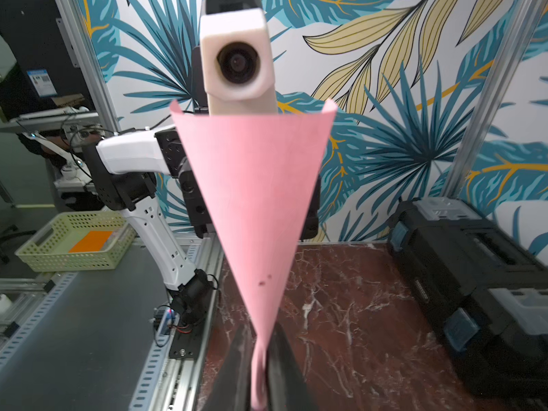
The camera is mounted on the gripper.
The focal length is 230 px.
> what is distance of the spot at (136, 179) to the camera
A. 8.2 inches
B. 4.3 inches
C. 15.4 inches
C.
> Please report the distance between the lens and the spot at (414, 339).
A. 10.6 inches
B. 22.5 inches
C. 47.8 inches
B.
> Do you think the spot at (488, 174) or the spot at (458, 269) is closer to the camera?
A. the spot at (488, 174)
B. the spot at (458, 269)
B.
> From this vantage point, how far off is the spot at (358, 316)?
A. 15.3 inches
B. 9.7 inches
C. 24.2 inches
C.
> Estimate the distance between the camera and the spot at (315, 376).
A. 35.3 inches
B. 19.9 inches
B.
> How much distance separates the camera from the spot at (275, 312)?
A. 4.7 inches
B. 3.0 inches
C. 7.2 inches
B.
